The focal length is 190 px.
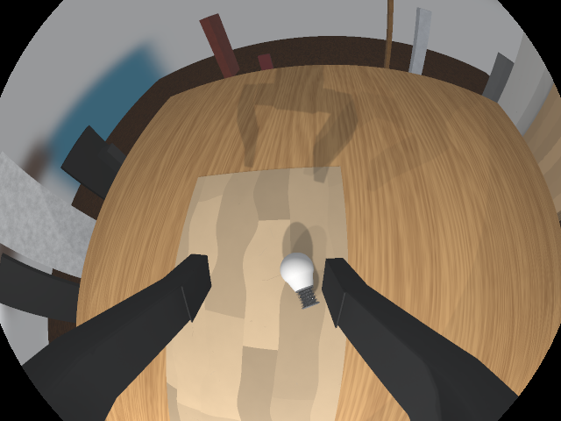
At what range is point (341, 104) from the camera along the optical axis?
273 mm

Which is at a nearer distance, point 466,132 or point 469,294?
point 469,294

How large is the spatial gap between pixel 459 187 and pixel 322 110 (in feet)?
0.789

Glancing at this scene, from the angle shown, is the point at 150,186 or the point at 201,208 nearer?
the point at 201,208

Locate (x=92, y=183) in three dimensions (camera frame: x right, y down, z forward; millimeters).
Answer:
(-2070, -294, 1314)

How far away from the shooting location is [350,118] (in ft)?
0.833

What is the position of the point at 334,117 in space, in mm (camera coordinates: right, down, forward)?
(84, -146, 261)

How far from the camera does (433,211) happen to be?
168 mm

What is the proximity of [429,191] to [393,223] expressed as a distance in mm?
72

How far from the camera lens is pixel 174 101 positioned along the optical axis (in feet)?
1.453

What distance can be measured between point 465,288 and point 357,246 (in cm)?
14.5

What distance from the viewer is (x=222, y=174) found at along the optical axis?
25.1 centimetres

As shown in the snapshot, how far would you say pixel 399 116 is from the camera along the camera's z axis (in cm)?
24.1

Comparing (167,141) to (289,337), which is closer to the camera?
(289,337)

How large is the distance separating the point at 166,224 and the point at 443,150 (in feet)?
1.388

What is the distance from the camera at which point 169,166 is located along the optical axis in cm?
29.1

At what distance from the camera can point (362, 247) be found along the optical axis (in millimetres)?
172
